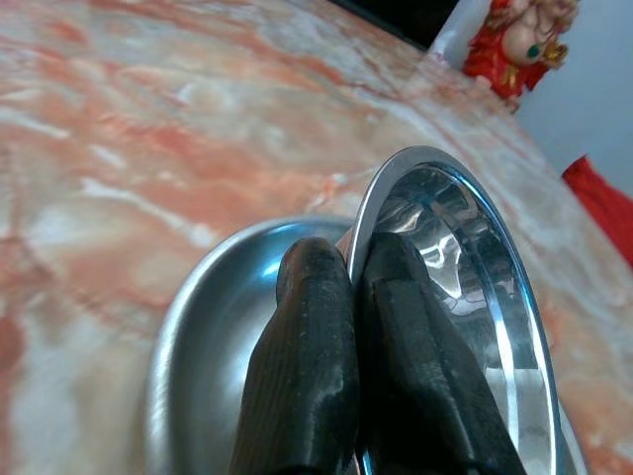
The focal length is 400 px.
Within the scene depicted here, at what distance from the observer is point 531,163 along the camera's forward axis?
584mm

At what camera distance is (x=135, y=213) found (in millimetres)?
201

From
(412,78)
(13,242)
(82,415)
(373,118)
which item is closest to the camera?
(82,415)

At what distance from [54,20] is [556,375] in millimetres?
434

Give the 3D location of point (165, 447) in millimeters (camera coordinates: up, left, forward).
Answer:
(-68, 50, 129)

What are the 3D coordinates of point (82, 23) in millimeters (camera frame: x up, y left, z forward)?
(165, 182, 303)

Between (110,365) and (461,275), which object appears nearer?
(110,365)

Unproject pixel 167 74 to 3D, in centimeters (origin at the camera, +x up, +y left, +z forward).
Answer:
(12.6, 11.7, 30.5)

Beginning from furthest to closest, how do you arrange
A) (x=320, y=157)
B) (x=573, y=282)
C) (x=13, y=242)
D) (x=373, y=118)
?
1. (x=373, y=118)
2. (x=573, y=282)
3. (x=320, y=157)
4. (x=13, y=242)

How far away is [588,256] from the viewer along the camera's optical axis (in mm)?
438

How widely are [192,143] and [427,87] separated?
1.514 ft

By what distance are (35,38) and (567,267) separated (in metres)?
0.482

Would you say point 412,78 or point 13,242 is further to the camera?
point 412,78

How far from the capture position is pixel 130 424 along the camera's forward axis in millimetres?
136

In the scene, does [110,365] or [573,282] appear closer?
[110,365]

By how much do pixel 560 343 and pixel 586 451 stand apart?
0.081 m

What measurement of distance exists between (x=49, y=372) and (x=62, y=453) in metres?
0.028

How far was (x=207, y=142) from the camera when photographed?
0.878 ft

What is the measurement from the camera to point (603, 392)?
275 mm

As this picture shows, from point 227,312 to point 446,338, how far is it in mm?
128

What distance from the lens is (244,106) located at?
32.1 cm

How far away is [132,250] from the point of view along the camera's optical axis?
0.185 m

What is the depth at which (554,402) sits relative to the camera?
175 millimetres
